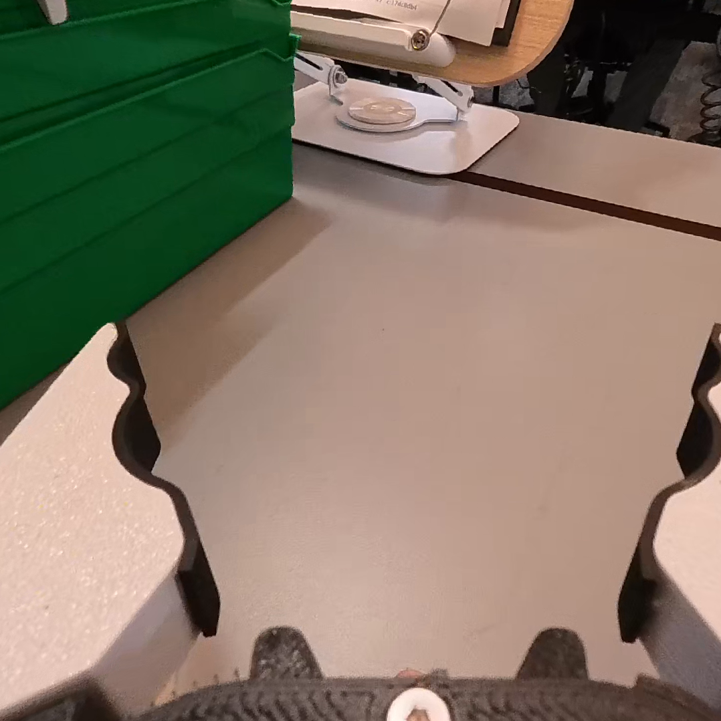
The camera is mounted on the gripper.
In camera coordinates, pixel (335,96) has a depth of 52.9 cm.
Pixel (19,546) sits 7.6 cm from the camera.
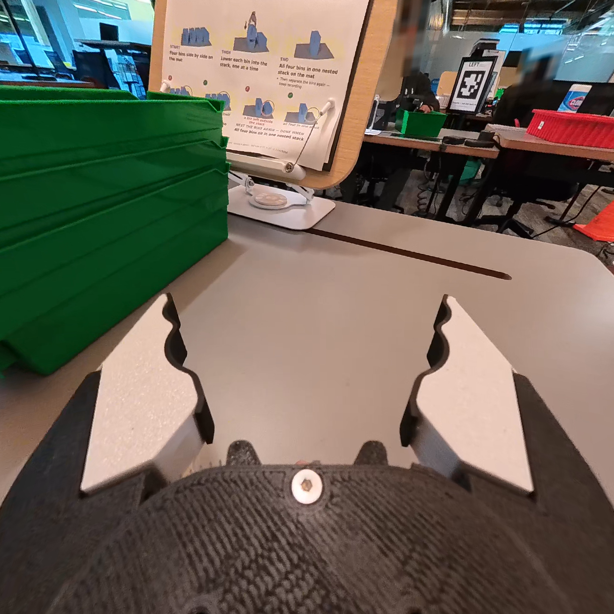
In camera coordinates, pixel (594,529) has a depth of 4.7 cm.
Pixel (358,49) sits 30.0 cm from the camera.
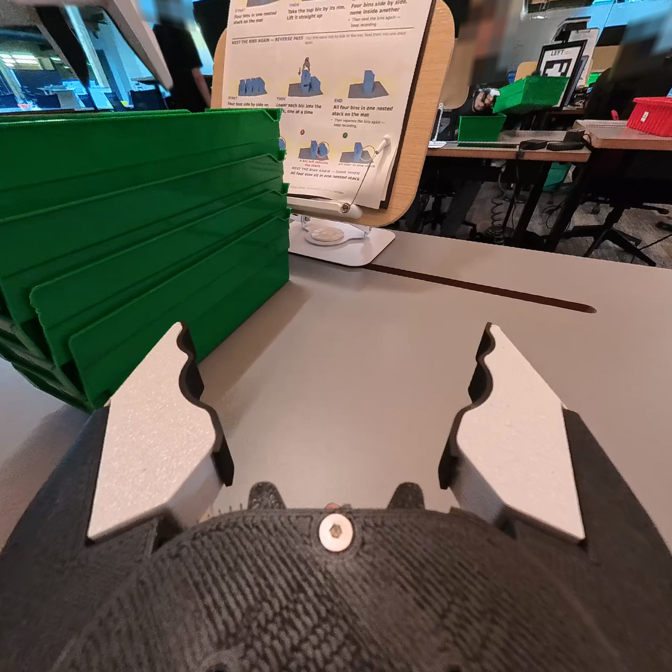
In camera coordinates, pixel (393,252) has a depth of 49.7 cm.
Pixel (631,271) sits 42.4 cm from the camera.
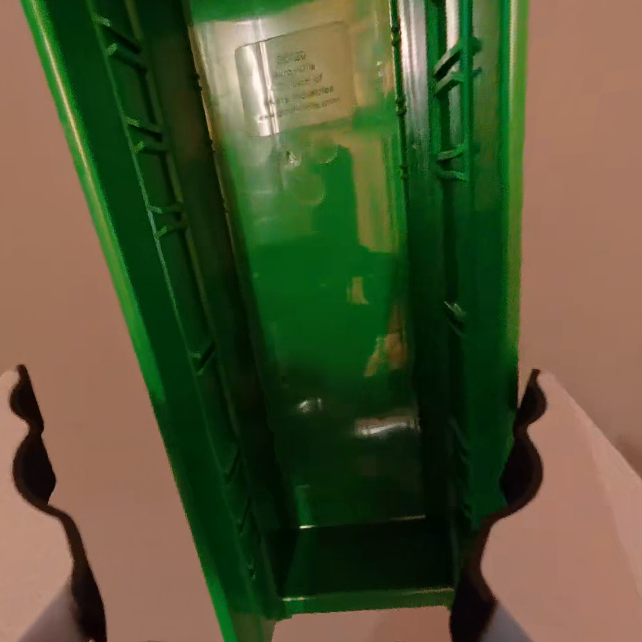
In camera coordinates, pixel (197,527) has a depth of 15.2 cm.
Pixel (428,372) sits 20.4 cm from the camera.
